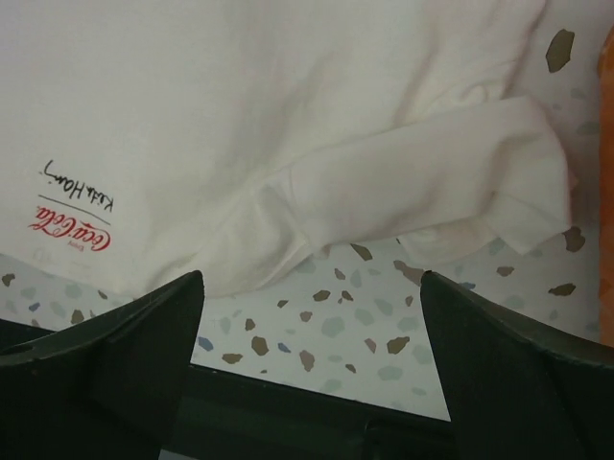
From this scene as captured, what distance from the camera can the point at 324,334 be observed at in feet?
0.961

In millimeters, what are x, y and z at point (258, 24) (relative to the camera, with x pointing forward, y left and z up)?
(223, 33, 126)

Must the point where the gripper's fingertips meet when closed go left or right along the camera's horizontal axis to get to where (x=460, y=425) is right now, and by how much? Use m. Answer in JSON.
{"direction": "right", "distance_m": 0.044}

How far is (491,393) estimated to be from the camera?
0.293 ft

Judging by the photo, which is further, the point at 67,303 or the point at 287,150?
the point at 67,303

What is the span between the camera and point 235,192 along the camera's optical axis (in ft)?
0.870

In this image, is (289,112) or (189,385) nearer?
(289,112)

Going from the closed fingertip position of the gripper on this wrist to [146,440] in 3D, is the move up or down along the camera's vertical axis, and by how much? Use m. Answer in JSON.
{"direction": "down", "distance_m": 0.036}

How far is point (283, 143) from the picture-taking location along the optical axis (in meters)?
0.246

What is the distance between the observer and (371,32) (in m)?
0.212

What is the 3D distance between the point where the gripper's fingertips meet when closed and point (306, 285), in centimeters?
13.2

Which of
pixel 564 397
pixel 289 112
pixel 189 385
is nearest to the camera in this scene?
pixel 564 397

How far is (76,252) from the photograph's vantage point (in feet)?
1.034

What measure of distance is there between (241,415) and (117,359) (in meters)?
0.290

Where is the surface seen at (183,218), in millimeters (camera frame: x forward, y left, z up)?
(282, 98, 13)

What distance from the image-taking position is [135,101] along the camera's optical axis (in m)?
0.257

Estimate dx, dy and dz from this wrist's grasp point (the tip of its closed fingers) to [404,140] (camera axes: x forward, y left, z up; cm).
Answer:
(7.1, -5.4, 7.4)

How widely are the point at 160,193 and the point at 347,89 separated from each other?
15.4 centimetres

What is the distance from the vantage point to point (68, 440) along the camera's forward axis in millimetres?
70

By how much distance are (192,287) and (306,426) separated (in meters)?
0.247

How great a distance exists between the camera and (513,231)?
22.8cm

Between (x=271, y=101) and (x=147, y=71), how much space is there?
8.7 cm

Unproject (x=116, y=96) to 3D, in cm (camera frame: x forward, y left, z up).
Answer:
(25.8, 13.7, 9.7)

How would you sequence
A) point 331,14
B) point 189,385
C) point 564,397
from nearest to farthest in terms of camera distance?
point 564,397
point 331,14
point 189,385

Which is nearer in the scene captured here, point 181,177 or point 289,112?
point 289,112

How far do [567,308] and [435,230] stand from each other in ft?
0.333

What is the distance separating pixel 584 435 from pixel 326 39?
21.9cm
